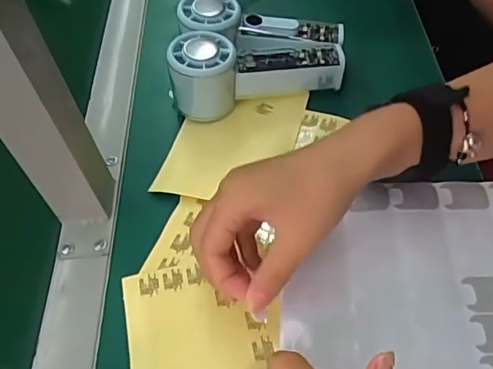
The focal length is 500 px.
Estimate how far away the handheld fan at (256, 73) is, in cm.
44.3
